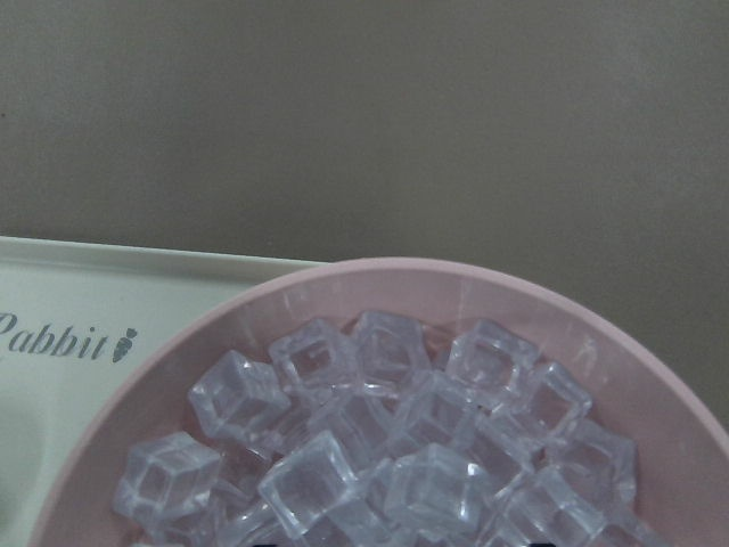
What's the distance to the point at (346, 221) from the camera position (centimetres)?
26.5
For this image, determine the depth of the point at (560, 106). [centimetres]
27.4
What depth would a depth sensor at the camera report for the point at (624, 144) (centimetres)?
26.8
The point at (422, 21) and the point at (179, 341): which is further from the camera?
point at (422, 21)
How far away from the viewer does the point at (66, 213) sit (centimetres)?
27.2
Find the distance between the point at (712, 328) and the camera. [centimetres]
24.5
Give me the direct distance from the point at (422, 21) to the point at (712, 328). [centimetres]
21.4
